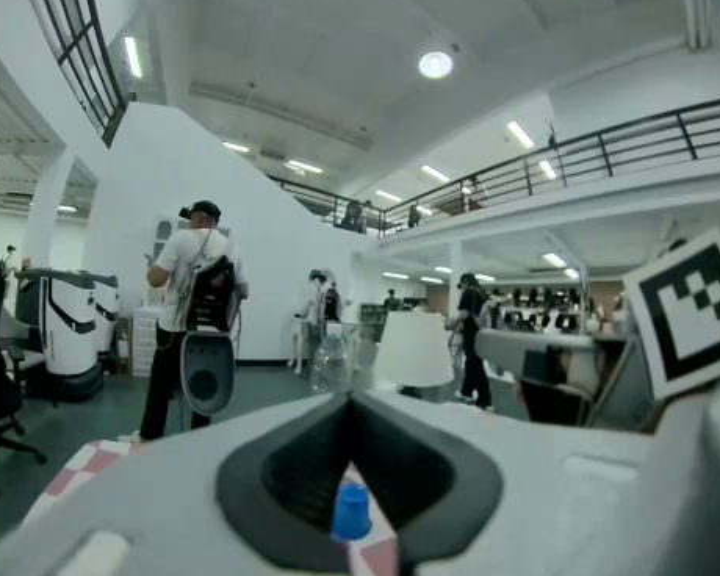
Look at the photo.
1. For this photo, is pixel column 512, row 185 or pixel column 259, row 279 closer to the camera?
pixel column 259, row 279
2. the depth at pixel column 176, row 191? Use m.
2.20
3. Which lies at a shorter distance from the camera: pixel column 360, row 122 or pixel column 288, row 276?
pixel column 288, row 276
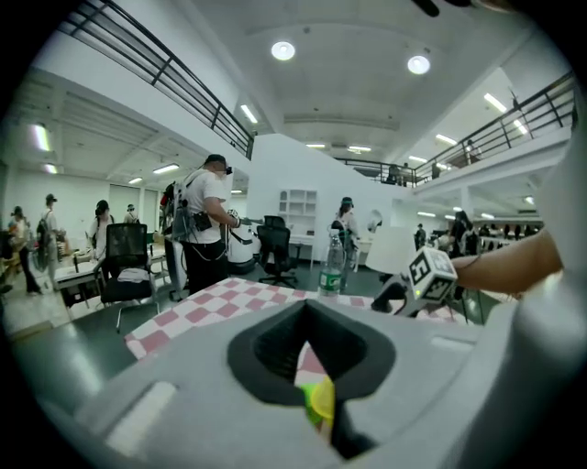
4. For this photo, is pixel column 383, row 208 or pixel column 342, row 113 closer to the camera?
pixel column 383, row 208
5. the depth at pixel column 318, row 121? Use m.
4.53
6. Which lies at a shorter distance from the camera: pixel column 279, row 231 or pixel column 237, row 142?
pixel column 279, row 231
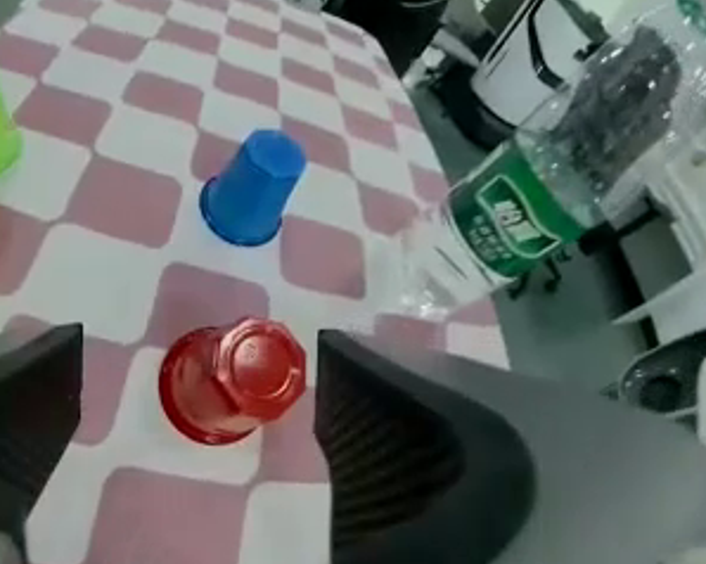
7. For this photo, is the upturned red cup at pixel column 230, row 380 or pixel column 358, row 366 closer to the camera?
pixel column 358, row 366
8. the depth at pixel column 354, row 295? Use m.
0.31
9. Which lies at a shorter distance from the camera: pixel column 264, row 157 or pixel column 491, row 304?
pixel column 264, row 157
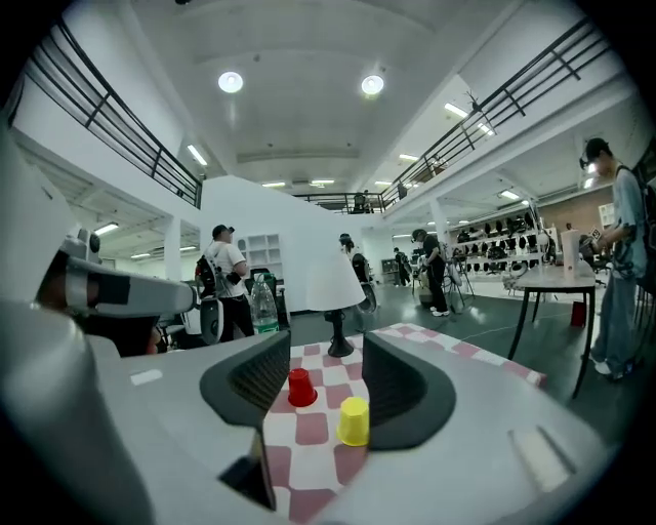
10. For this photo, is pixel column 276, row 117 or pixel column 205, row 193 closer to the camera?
pixel column 205, row 193
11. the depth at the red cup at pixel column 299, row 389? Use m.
0.28
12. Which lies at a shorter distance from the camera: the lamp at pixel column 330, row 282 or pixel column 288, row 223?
lamp at pixel column 330, row 282
